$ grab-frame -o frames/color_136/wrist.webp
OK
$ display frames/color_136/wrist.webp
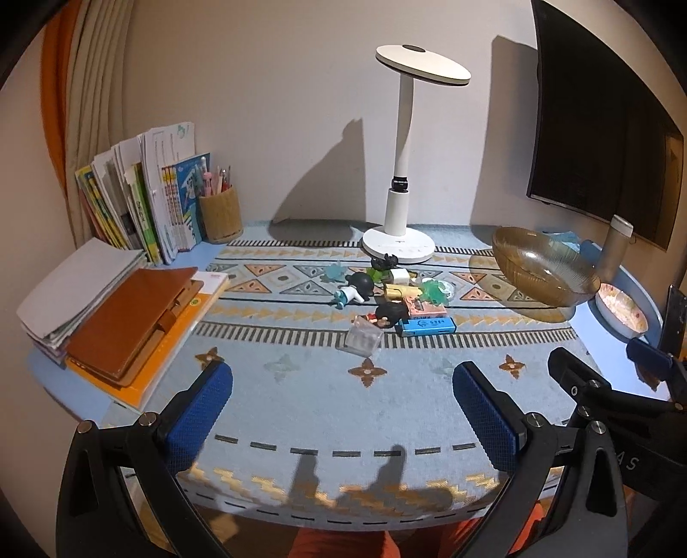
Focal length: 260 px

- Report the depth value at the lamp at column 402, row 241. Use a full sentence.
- From the lens, the lamp at column 402, row 241 is about 545 millimeters away.
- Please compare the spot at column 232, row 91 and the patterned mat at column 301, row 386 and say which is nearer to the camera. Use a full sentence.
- Between the spot at column 232, row 91 and the patterned mat at column 301, row 386, the lens is nearest to the patterned mat at column 301, row 386.
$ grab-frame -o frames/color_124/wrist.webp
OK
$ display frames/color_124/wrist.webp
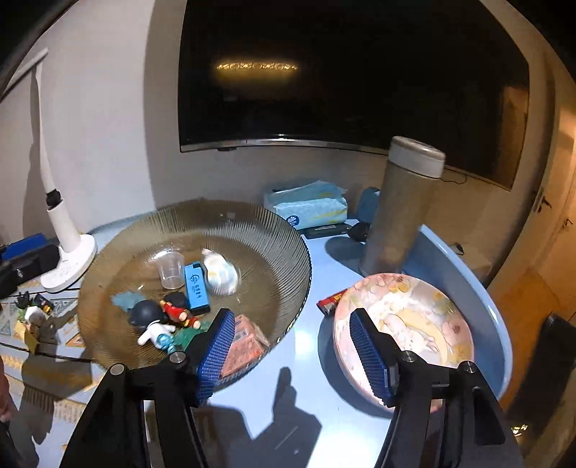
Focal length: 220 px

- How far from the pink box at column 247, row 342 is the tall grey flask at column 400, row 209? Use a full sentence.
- The vector from the tall grey flask at column 400, row 209 to the pink box at column 247, row 342 has a length of 218 millimeters.
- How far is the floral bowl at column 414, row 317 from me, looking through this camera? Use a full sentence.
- In this image, the depth of the floral bowl at column 414, row 317 is roughly 252 millimeters.
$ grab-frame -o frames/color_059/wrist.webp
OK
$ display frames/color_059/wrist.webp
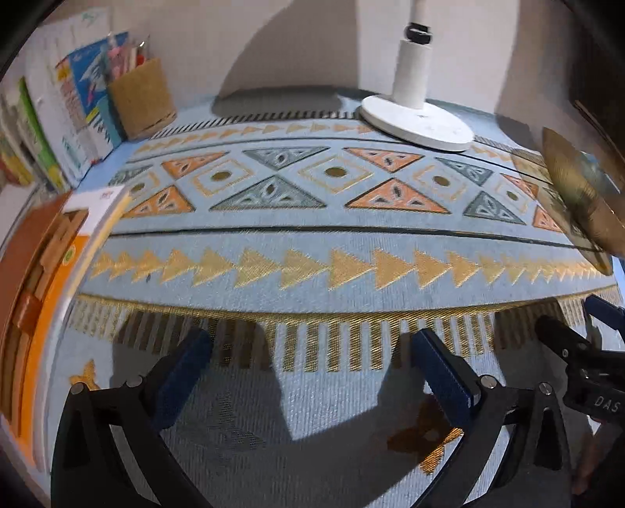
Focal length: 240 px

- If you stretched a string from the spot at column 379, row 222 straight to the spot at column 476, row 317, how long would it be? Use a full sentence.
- A straight line from the spot at column 379, row 222 to the spot at column 476, row 317 would be 90 millimeters long.
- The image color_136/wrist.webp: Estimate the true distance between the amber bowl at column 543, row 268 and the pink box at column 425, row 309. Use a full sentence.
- In the real scene, the amber bowl at column 543, row 268 and the pink box at column 425, row 309 are separated by 392 millimeters, point to point.
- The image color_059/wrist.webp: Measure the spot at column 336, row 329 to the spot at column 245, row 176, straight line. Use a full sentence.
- From the spot at column 336, row 329 to the spot at column 245, row 176 it is 146 millimeters.
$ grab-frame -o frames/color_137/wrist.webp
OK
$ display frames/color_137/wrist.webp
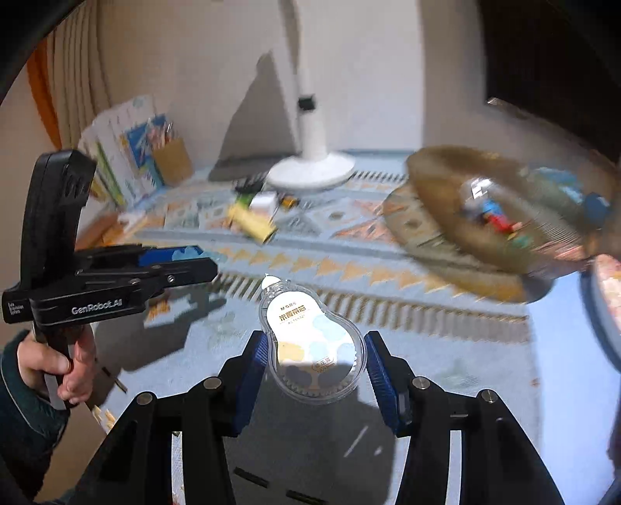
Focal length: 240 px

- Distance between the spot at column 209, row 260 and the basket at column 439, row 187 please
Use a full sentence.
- From the spot at column 209, row 260 to the basket at column 439, row 187 it is 305 millimeters.
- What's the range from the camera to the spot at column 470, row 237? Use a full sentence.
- The spot at column 470, row 237 has a depth from the camera of 169 millimeters.
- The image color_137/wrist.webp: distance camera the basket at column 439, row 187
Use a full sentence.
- Along the camera's viewing axis, the basket at column 439, row 187 is 288 millimeters out.
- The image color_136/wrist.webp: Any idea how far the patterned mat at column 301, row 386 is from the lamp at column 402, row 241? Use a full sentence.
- The vector from the patterned mat at column 301, row 386 to the lamp at column 402, row 241 has a length of 381 millimeters.
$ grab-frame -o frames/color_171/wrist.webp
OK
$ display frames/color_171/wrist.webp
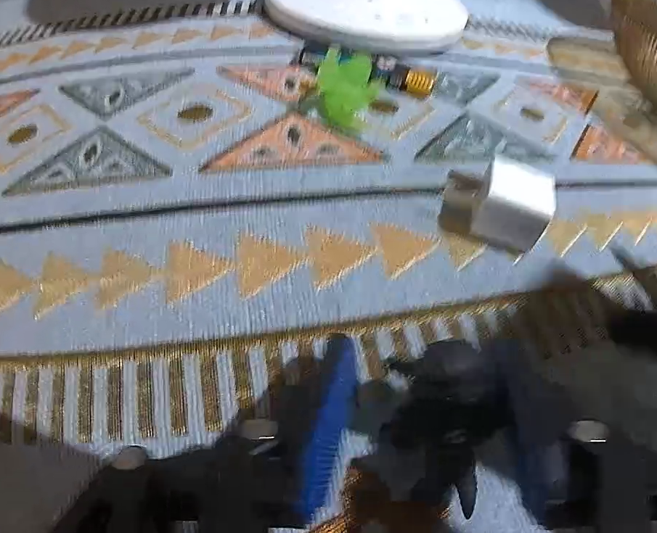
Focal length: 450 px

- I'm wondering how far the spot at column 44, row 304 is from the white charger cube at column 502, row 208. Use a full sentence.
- The actual distance between the white charger cube at column 502, row 208 and the spot at column 44, row 304 is close to 176 millimeters.
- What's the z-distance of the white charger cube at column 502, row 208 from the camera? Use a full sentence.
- The z-distance from the camera to the white charger cube at column 502, row 208 is 161 millimeters.
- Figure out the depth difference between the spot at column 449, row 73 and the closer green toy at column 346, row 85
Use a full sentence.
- From the viewpoint, the spot at column 449, row 73 is farther than the green toy at column 346, row 85 by approximately 53 millimeters.
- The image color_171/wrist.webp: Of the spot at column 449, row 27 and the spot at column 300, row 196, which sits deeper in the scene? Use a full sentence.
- Between the spot at column 449, row 27 and the spot at column 300, row 196, the object deeper in the scene is the spot at column 449, row 27.
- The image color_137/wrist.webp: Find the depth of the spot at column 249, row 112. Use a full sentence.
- The picture puts the spot at column 249, row 112 at a depth of 441 millimeters.
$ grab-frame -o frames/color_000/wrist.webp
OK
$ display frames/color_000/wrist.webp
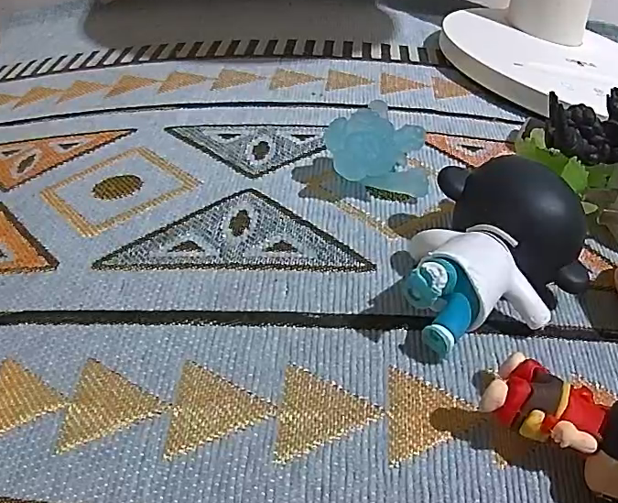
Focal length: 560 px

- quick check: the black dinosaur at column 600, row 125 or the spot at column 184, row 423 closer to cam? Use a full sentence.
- Of the black dinosaur at column 600, row 125 and the spot at column 184, row 423, the one in front from the camera's view is the spot at column 184, row 423.
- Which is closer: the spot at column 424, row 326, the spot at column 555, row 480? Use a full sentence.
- Of the spot at column 424, row 326 and the spot at column 555, row 480, the lower depth value goes to the spot at column 555, row 480.
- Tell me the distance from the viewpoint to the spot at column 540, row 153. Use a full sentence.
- The z-distance from the camera to the spot at column 540, row 153 is 188 millimeters.
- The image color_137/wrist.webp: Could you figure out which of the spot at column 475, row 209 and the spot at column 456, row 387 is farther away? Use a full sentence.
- Of the two, the spot at column 475, row 209 and the spot at column 456, row 387, the farther is the spot at column 475, row 209.
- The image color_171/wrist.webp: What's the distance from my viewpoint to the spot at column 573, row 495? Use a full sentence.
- Seen from the camera, the spot at column 573, row 495 lies at a depth of 61 millimeters.
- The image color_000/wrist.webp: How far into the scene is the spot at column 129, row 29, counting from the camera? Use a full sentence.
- The spot at column 129, row 29 sits 336 millimeters from the camera.
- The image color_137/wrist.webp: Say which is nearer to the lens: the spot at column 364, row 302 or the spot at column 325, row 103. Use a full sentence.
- Of the spot at column 364, row 302 and the spot at column 325, row 103, the camera is closer to the spot at column 364, row 302.
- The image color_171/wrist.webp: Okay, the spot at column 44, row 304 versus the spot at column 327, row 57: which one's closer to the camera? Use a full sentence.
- Of the spot at column 44, row 304 and the spot at column 327, row 57, nearest the camera position is the spot at column 44, row 304.
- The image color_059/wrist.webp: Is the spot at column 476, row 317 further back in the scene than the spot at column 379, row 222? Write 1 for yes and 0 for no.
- 0
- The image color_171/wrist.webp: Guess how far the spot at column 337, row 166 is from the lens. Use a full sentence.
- The z-distance from the camera to the spot at column 337, row 166 is 194 millimeters.
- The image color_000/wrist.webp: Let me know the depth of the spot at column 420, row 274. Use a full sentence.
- The range from the camera to the spot at column 420, row 274 is 132 millimeters.
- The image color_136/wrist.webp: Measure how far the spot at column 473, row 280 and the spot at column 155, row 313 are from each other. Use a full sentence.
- The estimated distance from the spot at column 155, row 313 to the spot at column 473, row 280 is 537 millimeters.
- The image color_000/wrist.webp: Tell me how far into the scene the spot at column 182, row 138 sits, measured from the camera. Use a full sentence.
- Seen from the camera, the spot at column 182, row 138 lies at a depth of 227 millimeters.
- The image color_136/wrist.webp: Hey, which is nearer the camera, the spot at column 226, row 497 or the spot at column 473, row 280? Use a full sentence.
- Depth-wise, of the spot at column 226, row 497 and the spot at column 473, row 280, the nearer is the spot at column 226, row 497.
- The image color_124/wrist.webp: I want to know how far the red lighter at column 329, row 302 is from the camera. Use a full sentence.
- The distance between the camera and the red lighter at column 329, row 302 comes out to 271 millimeters.
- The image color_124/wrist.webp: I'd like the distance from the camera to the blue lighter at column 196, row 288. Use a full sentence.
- The blue lighter at column 196, row 288 appears at a camera distance of 256 millimeters.
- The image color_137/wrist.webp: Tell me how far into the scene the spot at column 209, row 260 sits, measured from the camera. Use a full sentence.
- The spot at column 209, row 260 lies at roughly 162 millimeters from the camera.
